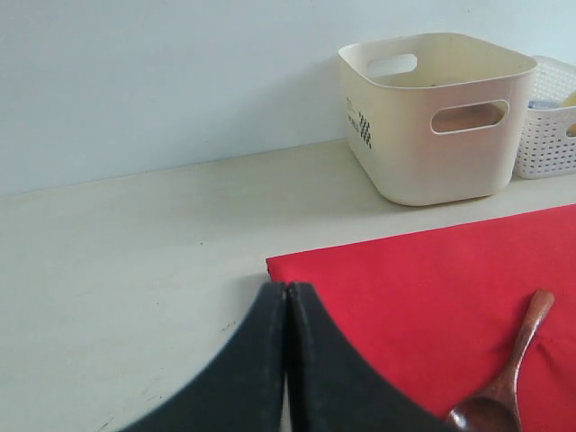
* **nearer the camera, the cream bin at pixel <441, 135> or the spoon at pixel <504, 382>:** the spoon
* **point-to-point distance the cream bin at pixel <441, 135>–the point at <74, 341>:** 395 millimeters
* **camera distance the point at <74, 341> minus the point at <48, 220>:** -196 millimeters
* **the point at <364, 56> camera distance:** 637 millimeters
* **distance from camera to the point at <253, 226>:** 514 millimeters
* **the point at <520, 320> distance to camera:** 342 millimeters
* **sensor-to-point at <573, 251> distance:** 404 millimeters
